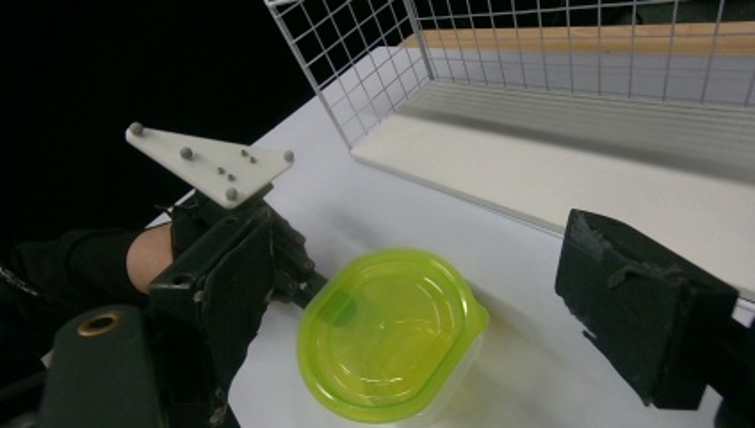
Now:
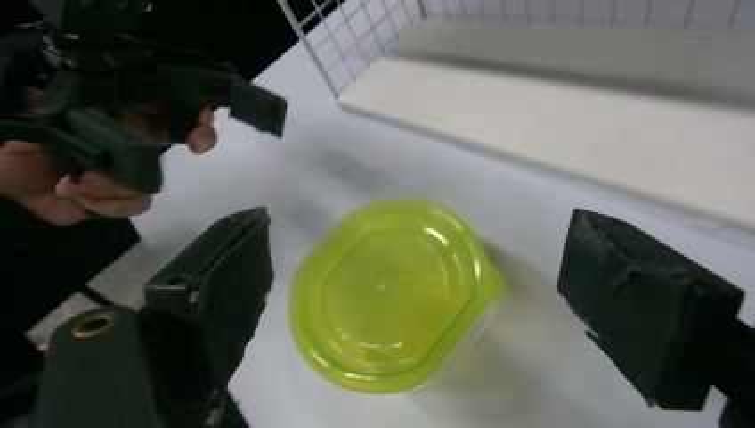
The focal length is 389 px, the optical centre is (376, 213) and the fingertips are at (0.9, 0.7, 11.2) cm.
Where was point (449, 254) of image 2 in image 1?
[443, 299]
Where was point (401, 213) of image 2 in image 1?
[400, 261]
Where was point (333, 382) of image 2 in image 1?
[336, 413]
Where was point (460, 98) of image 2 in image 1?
[462, 155]
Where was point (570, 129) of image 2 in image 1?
[562, 187]
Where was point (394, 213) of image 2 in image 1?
[394, 262]
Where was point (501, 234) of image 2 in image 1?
[491, 281]
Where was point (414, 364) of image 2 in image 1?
[410, 396]
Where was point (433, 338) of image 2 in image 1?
[426, 373]
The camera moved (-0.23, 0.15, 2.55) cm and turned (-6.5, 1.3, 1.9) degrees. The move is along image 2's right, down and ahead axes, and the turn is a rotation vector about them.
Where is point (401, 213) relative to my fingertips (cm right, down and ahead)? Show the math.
Match in image 1: (400, 261)
Lens distortion: small
With the camera's turn undone = (400, 261) rotated by (6.5, -1.3, -1.9) degrees = (392, 216)
Disparity in x = 392 - 401 = -9 px, too small to triangulate
Depth ≈ 21.0 cm
Right of the camera = (x - centre x) × depth / focal length = (401 - 376) × 21.0 / 389 = 1.3 cm
Down from the camera = (y - centre y) × depth / focal length = (213 - 213) × 21.0 / 389 = 0.0 cm
From the fingertips = (right, down, depth) - fingertips = (1.3, 0.0, 21.0) - (0.9, 0.7, 11.2) = (0.4, -0.7, 9.8) cm
Between the fingers? no
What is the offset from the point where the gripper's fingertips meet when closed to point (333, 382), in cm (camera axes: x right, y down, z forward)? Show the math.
Match in image 1: (336, 413)
Lens distortion: small
With the camera's turn undone = (336, 413) rotated by (6.5, -1.3, -1.9) degrees = (335, 362)
Disparity in y = 362 - 382 = -20 px
Pixels from centre = 362 - 213 = 149 px
Depth = (focal length × move down - pixels from centre × move ahead) / disparity = (389 × 0.15 - 149 × 2.55) / (-20) = (58.35 - 379.95) / (-20) = -321.6 / (-20) = 16.1 cm
Right of the camera = (x - centre x) × depth / focal length = (333 - 376) × 16.1 / 389 = -1.8 cm
Down from the camera = (y - centre y) × depth / focal length = (382 - 213) × 16.1 / 389 = 7.0 cm
From the fingertips = (right, down, depth) - fingertips = (-1.8, 7.0, 16.1) - (0.9, 0.7, 11.2) = (-2.7, 6.3, 4.9) cm
Between the fingers? no
